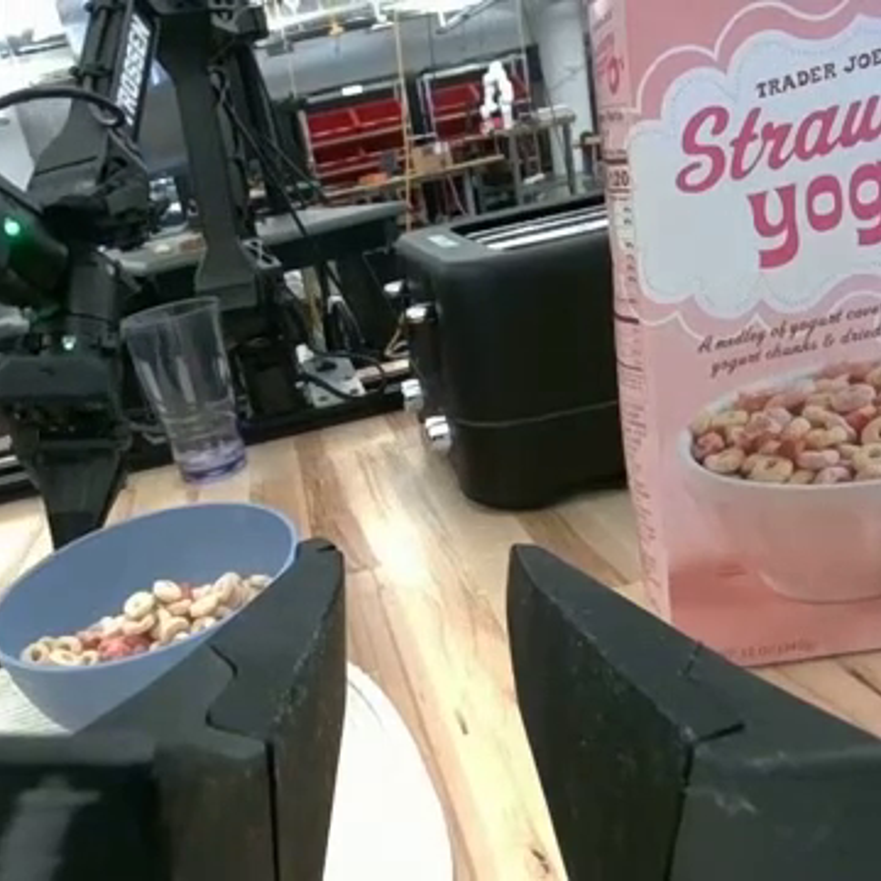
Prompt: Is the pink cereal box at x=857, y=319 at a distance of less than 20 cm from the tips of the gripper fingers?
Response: no

